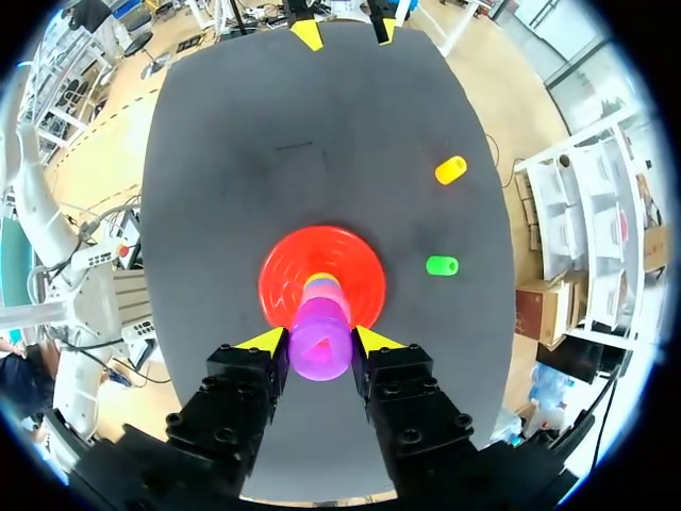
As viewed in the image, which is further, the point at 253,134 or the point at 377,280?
the point at 253,134

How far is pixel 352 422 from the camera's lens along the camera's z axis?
30.6 cm

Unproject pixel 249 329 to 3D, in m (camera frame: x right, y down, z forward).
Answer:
(-0.119, 0.123, 0.313)

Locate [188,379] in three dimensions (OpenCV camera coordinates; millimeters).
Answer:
(-260, 245, 309)

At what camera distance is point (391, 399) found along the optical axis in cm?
6.3

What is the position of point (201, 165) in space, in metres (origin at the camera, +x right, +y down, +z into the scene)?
(-0.211, -0.140, 0.316)

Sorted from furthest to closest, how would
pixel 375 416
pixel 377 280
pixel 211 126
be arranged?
pixel 211 126, pixel 377 280, pixel 375 416

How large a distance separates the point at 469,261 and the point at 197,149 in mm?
497

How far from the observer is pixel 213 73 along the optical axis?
1.045 ft

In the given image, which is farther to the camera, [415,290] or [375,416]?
[415,290]

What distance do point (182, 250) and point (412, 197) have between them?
375mm

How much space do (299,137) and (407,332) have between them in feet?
1.126

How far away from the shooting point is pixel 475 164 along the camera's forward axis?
12.59 inches

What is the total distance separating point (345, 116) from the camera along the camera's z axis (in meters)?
0.320

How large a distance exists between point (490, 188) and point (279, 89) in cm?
41.6

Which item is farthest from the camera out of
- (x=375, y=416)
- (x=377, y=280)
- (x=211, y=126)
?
(x=211, y=126)

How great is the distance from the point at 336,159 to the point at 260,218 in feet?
0.472

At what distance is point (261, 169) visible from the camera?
317mm

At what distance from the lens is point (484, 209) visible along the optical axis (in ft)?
1.042

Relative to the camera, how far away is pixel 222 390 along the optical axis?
0.063 m

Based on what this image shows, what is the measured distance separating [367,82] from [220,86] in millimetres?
282

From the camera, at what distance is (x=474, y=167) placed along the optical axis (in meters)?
0.320
